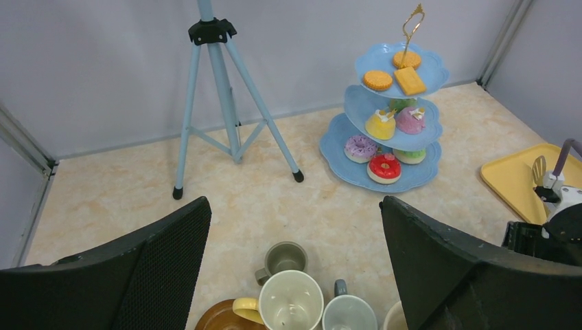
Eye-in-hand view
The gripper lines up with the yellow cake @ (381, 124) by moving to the right.
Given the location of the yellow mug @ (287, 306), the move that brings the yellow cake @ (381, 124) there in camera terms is 16.7 cm to the left, 29.1 cm down and 8.0 cm back.
